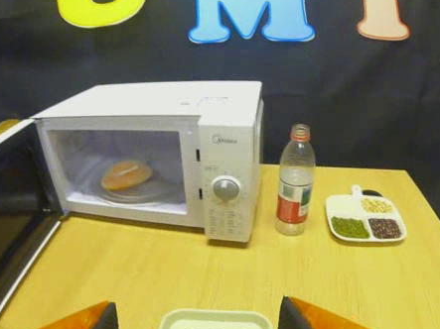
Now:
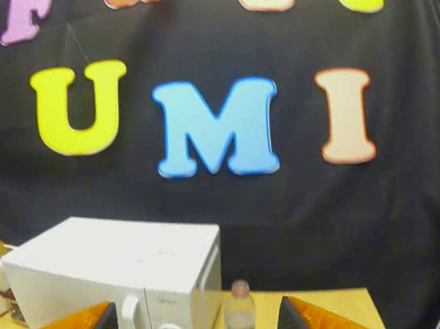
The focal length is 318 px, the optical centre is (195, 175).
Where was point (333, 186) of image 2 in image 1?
[369, 64]
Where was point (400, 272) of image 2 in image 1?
[438, 158]
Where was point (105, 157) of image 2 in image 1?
[130, 30]
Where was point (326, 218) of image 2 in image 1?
[362, 95]
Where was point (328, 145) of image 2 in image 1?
[363, 21]
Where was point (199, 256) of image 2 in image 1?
[251, 98]
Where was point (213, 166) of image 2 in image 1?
[246, 33]
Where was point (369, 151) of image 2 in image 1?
[404, 32]
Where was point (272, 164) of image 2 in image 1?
[307, 34]
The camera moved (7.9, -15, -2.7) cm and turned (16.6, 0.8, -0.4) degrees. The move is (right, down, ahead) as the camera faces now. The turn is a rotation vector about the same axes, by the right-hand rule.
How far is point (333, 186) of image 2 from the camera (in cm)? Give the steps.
Match in image 1: (369, 64)
Lens distortion: too large to triangulate
Estimated depth ≈ 81.7 cm
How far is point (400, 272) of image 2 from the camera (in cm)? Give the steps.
Match in image 1: (438, 158)
Lens distortion: too large to triangulate
Estimated depth ≈ 76.2 cm
